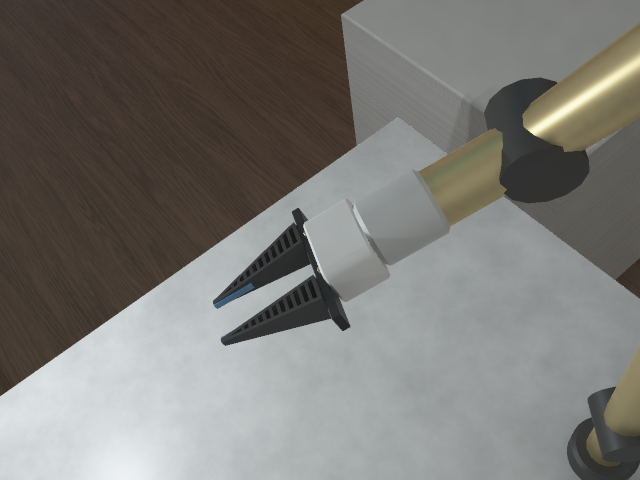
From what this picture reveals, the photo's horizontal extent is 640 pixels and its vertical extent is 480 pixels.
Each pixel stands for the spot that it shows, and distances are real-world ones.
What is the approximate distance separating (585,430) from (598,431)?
3.13 inches

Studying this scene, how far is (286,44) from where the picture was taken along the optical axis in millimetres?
2494

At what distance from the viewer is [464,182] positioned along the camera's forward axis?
1.331 feet

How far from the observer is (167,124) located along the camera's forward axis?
2338 mm

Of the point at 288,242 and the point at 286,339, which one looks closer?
the point at 288,242

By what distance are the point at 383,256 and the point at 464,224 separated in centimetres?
52.9

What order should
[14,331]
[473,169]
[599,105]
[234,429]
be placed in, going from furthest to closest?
[14,331], [234,429], [473,169], [599,105]

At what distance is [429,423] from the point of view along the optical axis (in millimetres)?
775

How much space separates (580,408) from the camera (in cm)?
76.3

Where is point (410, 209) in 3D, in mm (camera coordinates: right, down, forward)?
(54, -18, 408)

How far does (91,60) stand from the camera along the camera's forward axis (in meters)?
2.584

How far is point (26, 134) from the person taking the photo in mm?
2399

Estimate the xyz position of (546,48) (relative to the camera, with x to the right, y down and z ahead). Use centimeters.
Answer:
(40.3, -34.1, 121.0)

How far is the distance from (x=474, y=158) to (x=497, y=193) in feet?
0.085

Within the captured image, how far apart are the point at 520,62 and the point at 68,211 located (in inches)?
60.19

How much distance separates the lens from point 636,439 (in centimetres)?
61.2

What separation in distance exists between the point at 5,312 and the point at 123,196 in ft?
1.621

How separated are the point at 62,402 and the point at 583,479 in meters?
0.615

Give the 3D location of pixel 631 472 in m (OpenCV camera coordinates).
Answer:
(0.315, 0.235, 0.688)

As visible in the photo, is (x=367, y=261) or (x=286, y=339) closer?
(x=367, y=261)

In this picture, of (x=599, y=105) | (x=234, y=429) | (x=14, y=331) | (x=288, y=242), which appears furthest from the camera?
(x=14, y=331)

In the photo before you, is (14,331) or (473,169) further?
(14,331)

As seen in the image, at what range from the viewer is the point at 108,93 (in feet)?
8.091
